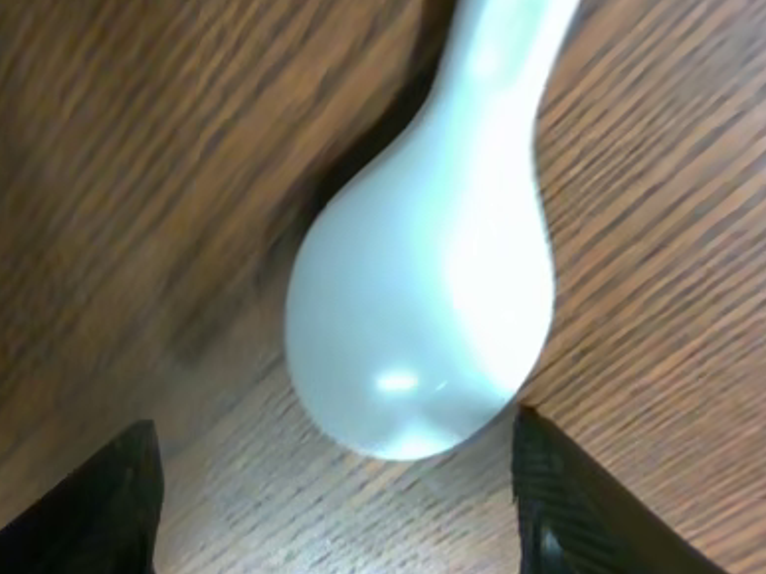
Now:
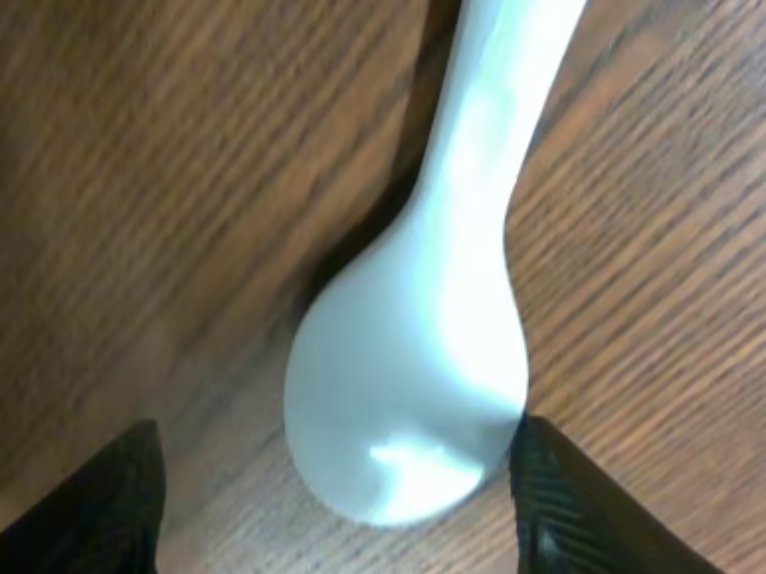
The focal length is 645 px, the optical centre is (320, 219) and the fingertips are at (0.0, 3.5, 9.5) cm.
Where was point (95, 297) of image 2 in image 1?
[83, 212]
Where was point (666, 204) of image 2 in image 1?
[717, 106]
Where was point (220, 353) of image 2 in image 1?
[217, 271]
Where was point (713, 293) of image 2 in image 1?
[762, 208]
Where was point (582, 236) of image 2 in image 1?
[619, 143]
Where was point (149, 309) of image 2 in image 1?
[141, 224]
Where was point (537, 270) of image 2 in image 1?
[567, 181]
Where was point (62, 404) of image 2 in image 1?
[50, 328]
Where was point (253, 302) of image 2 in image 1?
[252, 216]
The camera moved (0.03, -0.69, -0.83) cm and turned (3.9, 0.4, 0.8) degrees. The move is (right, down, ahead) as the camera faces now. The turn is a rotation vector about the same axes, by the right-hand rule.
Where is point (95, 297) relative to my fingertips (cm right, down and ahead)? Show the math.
Same point in image 1: (83, 212)
Lens distortion: small
With the camera's turn undone = (83, 212) rotated by (-3.9, -0.4, -0.8) degrees = (78, 259)
Parallax in y = 259 - 297 = -38 px
Pixels from centre = 259 - 219 = 40 px
Depth = (focal length · move down - pixels from centre · move ahead) / parallax = (645 · (-0.69) - 40 · (-0.83)) / (-38) = (-445.05 - (-33.2)) / (-38) = -411.85 / (-38) = 10.8 cm
Right of the camera = (x - centre x) · depth / focal length = (95 - 320) · 10.8 / 645 = -3.8 cm
Down from the camera = (y - centre y) · depth / focal length = (297 - 219) · 10.8 / 645 = 1.3 cm
From the fingertips = (right, down, depth) - fingertips = (-3.8, 1.3, 10.8) - (0.0, 3.5, 9.5) = (-3.8, -2.2, 1.3) cm
Between the fingers? no
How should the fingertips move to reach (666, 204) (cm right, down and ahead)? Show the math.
Same point in image 1: (717, 106)
Lens distortion: small
With the camera's turn undone = (717, 106) rotated by (-3.9, -0.4, -0.8) degrees = (706, 146)
Parallax in y = 146 - 204 = -58 px
Pixels from centre = 146 - 219 = -73 px
Depth = (focal length · move down - pixels from centre · move ahead) / parallax = (645 · (-0.69) - (-73) · (-0.83)) / (-58) = (-445.05 - 60.59) / (-58) = -505.64 / (-58) = 8.7 cm
Right of the camera = (x - centre x) · depth / focal length = (666 - 320) · 8.7 / 645 = 4.7 cm
Down from the camera = (y - centre y) · depth / focal length = (204 - 219) · 8.7 / 645 = -0.2 cm
From the fingertips = (right, down, depth) - fingertips = (4.7, -0.2, 8.7) - (0.0, 3.5, 9.5) = (4.7, -3.7, -0.8) cm
Between the fingers? no
